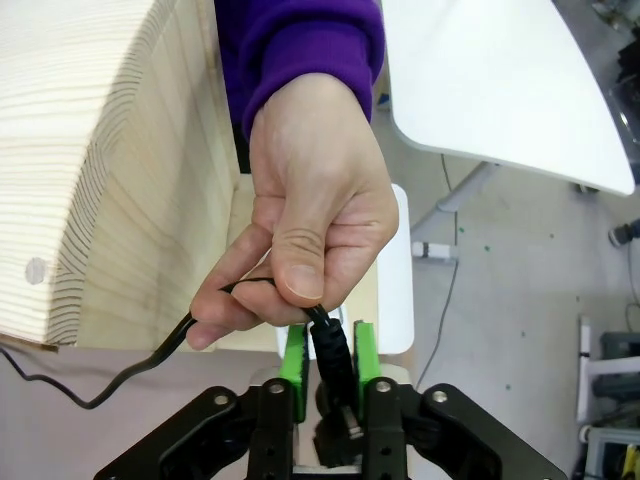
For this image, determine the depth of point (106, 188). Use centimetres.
Approximately 10.9 cm.
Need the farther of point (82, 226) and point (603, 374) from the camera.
Point (603, 374).
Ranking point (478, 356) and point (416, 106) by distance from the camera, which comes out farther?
Point (478, 356).
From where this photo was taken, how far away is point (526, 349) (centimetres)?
Approximately 135.3 cm.
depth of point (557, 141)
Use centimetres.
Approximately 58.4 cm.
